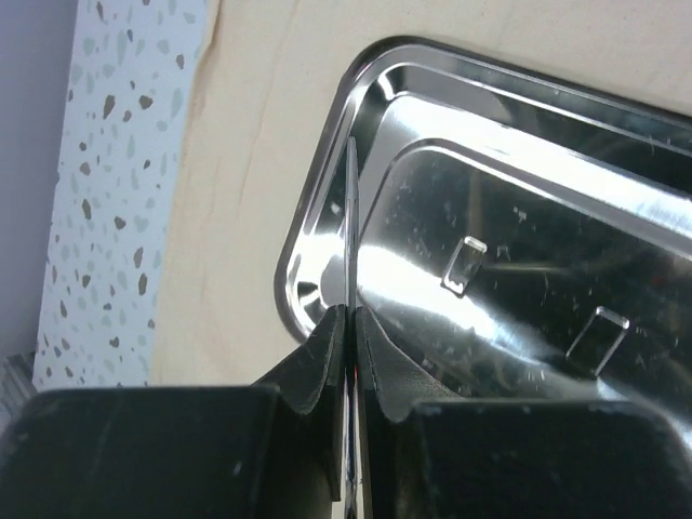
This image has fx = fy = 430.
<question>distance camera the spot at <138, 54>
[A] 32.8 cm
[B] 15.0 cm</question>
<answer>[A]</answer>
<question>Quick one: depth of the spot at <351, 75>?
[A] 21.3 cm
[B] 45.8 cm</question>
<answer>[A]</answer>
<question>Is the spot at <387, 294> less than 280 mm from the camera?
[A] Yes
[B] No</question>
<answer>[A]</answer>
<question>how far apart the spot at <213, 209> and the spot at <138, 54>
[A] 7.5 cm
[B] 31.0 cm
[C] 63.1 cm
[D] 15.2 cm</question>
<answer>[D]</answer>
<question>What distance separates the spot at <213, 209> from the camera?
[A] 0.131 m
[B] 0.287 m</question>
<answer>[B]</answer>
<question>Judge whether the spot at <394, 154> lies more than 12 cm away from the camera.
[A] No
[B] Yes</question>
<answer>[B]</answer>
